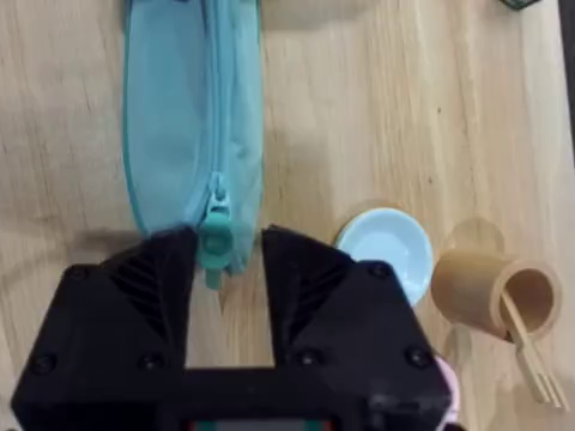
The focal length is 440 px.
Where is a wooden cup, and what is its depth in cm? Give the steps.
Location: (474, 275)
Opposite edges: (488, 333), (503, 255)
Size in the image = √((503 - 488)² + (333 - 255)²) = 79 px
Actual size ≈ 5.3 cm
Depth = focal length × actual size / size in the image = 440 × 5.3 / 79 = 29.5 cm
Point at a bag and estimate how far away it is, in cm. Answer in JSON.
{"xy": [192, 123], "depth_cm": 21.0}
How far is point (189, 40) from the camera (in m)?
0.212
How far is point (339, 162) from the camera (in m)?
0.318
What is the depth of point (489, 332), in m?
0.296
